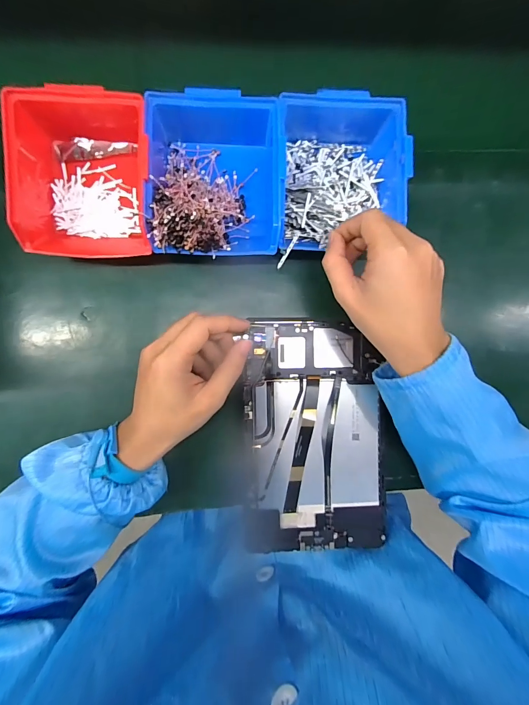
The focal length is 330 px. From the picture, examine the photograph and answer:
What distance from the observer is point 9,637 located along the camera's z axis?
25.9cm

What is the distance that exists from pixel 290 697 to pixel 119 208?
17.20 inches

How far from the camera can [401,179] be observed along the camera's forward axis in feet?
1.03

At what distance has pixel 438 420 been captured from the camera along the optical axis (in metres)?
0.28

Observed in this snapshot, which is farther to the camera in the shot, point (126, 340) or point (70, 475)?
point (126, 340)

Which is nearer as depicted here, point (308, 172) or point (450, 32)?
point (308, 172)

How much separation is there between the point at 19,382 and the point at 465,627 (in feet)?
1.54

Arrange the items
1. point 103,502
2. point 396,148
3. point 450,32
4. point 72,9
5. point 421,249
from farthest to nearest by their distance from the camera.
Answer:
point 450,32 > point 72,9 > point 396,148 > point 103,502 > point 421,249

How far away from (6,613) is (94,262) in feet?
1.07

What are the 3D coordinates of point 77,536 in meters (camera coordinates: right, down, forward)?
(-0.170, 0.167, 0.295)

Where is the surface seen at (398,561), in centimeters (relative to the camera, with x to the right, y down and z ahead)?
(13.5, 21.1, 32.8)

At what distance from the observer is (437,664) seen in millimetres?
256

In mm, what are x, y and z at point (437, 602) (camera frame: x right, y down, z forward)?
(149, 215, 281)

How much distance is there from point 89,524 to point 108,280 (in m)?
0.24

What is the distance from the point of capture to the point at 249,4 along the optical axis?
26.92 inches

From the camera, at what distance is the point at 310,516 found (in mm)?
350

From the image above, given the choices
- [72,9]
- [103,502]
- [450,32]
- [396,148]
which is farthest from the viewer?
[450,32]

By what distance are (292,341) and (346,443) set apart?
0.12 m

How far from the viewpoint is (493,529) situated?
292 millimetres

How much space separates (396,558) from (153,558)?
247 mm

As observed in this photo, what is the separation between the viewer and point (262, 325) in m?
0.34

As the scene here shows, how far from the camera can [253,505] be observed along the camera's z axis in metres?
0.34
